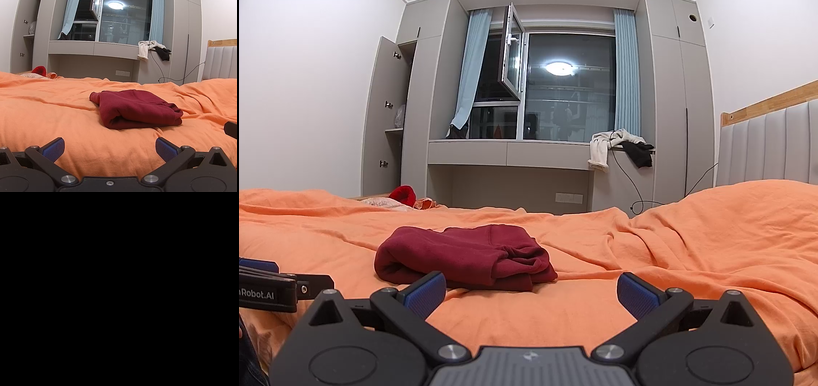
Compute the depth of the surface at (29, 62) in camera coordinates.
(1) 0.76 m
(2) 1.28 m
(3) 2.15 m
3
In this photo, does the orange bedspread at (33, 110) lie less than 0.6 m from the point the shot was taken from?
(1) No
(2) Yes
2
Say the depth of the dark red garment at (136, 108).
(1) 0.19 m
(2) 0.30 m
2
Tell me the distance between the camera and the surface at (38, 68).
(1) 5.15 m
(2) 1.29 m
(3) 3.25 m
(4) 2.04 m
2
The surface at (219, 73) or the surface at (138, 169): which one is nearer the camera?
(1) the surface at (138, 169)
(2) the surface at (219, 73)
1
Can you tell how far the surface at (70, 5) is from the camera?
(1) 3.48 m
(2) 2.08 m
2
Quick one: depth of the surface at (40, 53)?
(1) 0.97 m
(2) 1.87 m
2
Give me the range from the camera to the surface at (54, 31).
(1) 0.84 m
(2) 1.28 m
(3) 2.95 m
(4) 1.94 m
4
